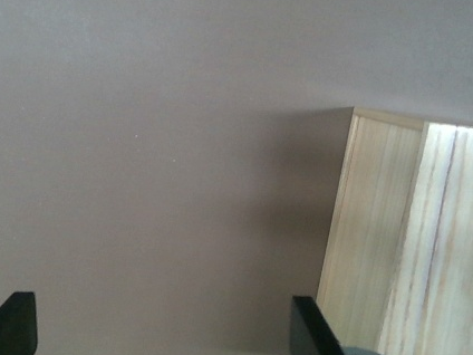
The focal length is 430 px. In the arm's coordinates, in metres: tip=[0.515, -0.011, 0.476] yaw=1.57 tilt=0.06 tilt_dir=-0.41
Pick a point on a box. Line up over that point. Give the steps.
Box: at (433, 255)
Spot straight below the gripper: (191, 153)
Gap right in the picture ≈ 0.252 m
Gap up in the picture ≈ -0.082 m
Picture right, in the arm's axes = (cos(yaw), sin(yaw)) = (cos(1.57), sin(1.57)) = (0.001, 1.000)
Picture up, in the arm's axes = (-sin(yaw), cos(yaw)) = (-1.000, 0.001)
Move = gap right × picture right + gap up × picture up = 0.252 × (0.001, 1.000) + (-0.082) × (-1.000, 0.001) = (0.082, 0.252) m
New position = tip + move = (0.515, -0.011) + (0.082, 0.252) = (0.597, 0.241) m
Distance to move = √(0.082² + 0.252²) = 0.265 m
Lined up already (within 0.02 m)? 0.265 ≥ 0.02, so no
